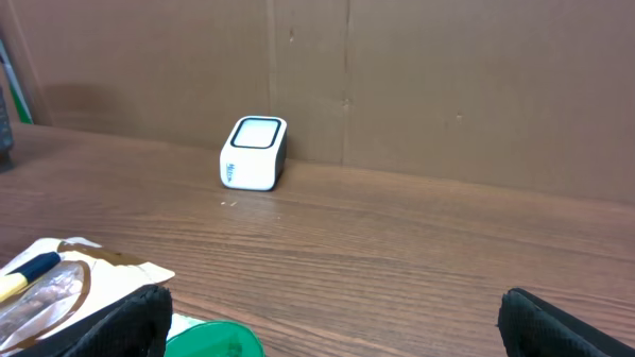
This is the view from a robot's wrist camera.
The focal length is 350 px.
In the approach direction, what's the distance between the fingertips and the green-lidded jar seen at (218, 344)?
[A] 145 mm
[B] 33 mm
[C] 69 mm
[C]
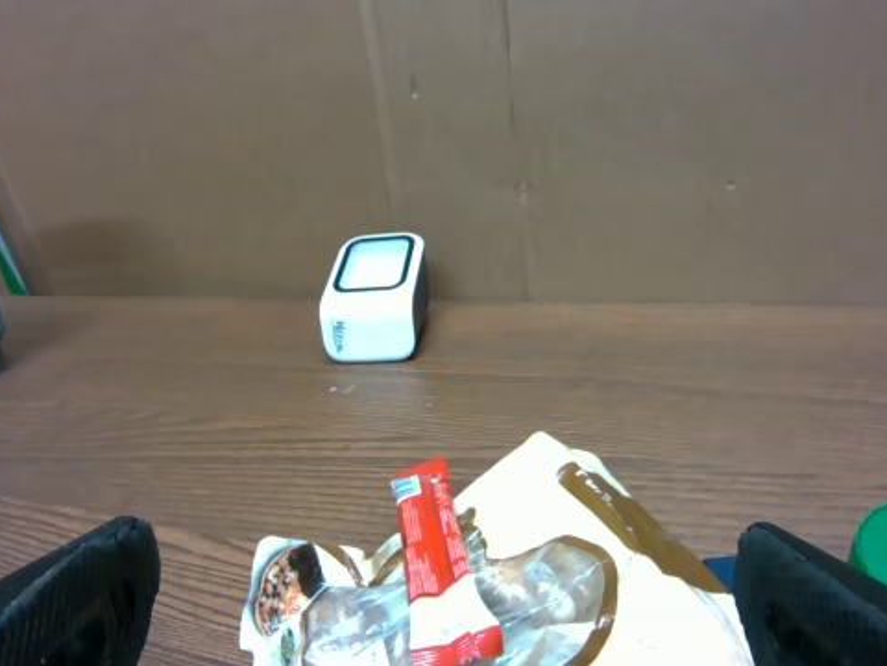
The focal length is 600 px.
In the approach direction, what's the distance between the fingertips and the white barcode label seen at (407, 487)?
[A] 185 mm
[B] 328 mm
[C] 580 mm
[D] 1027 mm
[A]
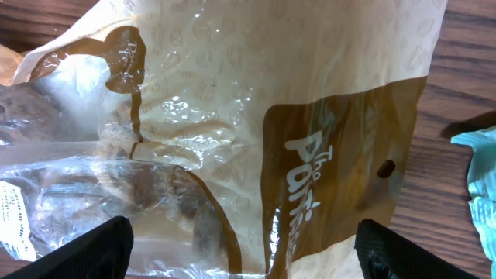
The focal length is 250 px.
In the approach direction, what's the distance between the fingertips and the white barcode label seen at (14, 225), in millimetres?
6 mm
